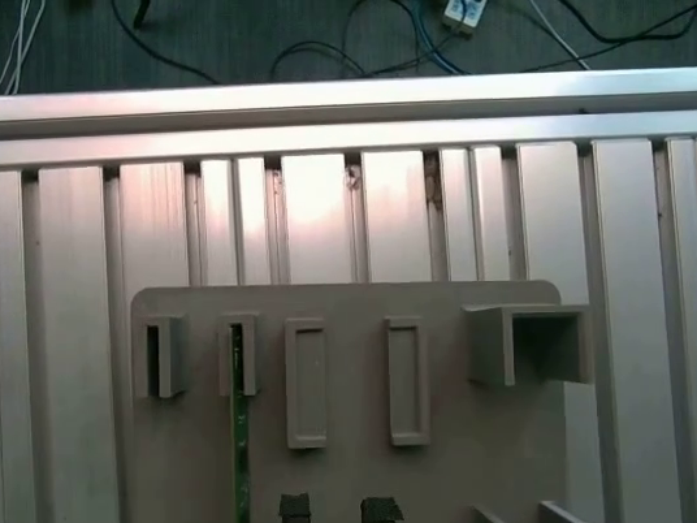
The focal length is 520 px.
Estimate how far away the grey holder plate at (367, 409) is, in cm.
24.9
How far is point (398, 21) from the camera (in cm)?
112.1
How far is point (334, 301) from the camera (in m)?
0.245
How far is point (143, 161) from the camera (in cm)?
25.6
